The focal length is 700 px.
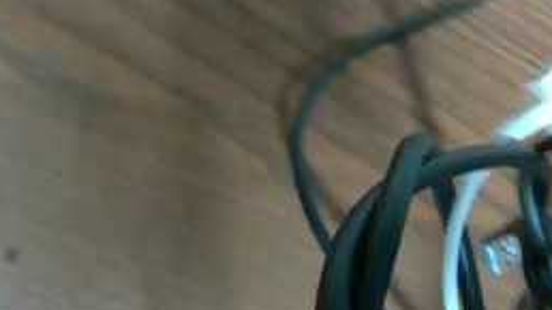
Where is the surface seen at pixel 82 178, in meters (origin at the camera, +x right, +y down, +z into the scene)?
(-0.060, 0.007, 0.226)

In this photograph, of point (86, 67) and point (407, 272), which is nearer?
point (86, 67)

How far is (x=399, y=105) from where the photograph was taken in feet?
0.878

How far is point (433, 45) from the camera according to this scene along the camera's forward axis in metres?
0.277

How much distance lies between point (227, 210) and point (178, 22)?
6.7 cm

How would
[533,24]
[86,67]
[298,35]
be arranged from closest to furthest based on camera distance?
1. [86,67]
2. [298,35]
3. [533,24]

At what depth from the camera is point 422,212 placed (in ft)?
0.871

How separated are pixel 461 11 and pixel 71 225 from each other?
0.173 m

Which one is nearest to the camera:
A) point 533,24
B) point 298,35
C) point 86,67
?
point 86,67

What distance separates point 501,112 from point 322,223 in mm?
95

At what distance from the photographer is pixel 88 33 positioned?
0.231 metres

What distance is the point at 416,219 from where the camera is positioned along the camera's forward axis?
26.4 centimetres

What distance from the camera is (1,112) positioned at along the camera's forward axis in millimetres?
220

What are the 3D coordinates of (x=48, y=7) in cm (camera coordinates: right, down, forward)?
(-7.2, -4.7, 22.8)

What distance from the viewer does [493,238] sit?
275 mm

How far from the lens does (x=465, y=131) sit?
0.910 feet

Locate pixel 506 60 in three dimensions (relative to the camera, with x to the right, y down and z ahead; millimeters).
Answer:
(99, -40, 289)

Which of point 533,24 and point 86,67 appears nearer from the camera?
point 86,67

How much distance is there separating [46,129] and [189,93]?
4.7 centimetres

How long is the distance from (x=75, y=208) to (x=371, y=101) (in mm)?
113

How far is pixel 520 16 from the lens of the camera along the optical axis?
0.967 ft

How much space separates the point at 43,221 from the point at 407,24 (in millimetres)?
153

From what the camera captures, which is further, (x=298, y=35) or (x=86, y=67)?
(x=298, y=35)
